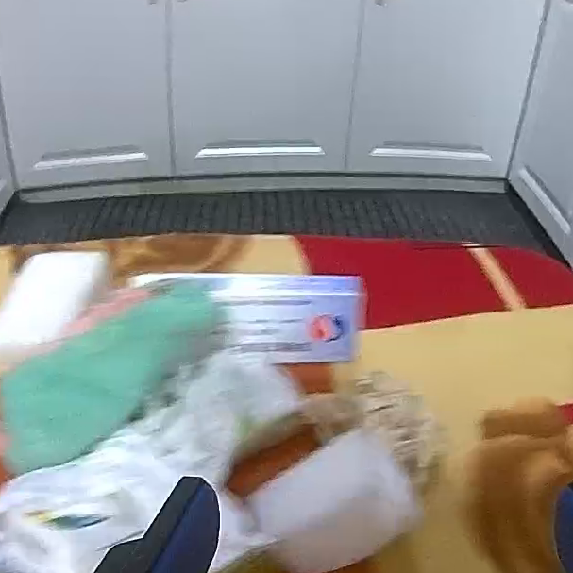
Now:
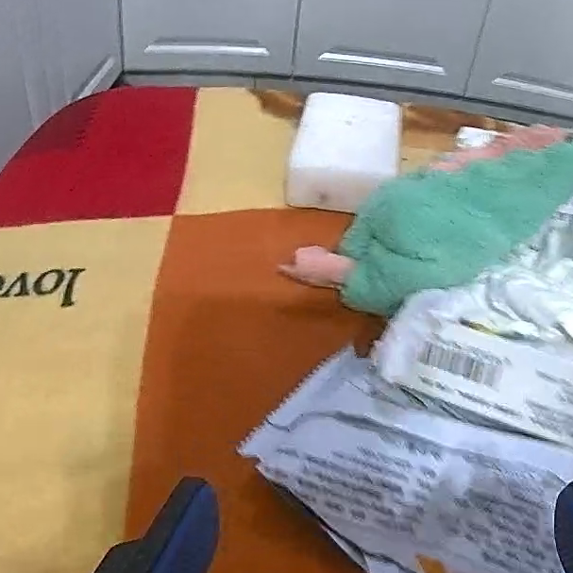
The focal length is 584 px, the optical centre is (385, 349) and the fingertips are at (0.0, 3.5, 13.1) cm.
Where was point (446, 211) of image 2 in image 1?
[44, 393]
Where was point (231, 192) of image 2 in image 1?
out of view
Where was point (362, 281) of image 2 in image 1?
[11, 458]
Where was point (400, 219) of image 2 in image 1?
[9, 406]
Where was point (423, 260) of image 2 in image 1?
[30, 441]
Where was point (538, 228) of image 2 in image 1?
[151, 389]
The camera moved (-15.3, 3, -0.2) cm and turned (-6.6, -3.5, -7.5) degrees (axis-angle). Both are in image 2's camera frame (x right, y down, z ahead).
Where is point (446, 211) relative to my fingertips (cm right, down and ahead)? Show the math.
In image 1: (44, 393)
Lens distortion: too large to triangulate
Depth: about 22.1 cm
Right of the camera: about 2.3 cm
Down from the camera: about -5.4 cm
Offset = (right, down, depth) - fingertips = (2.3, -5.4, 22.1) - (0.0, 3.5, 13.1) = (2.3, -8.9, 9.0) cm
Is that point where the fingertips would close? no
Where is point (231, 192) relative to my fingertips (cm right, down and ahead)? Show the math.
In image 1: out of view, so can't triangulate
Depth: about 30.1 cm
Right of the camera: about -8.4 cm
Down from the camera: about -8.6 cm
Offset = (right, down, depth) - fingertips = (-8.4, -8.6, 30.1) - (0.0, 3.5, 13.1) = (-8.4, -12.1, 17.0) cm
Is that point where the fingertips would close? no
